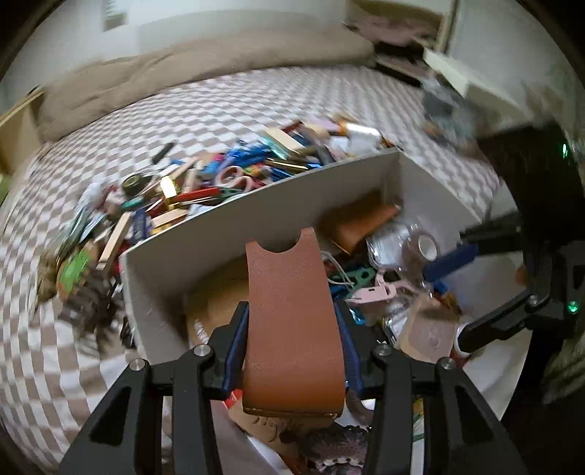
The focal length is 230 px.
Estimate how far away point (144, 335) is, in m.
0.104
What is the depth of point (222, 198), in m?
0.298
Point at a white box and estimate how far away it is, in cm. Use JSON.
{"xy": [255, 215], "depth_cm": 18.1}
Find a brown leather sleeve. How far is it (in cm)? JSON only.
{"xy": [290, 329], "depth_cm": 9.6}
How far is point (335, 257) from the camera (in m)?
0.241
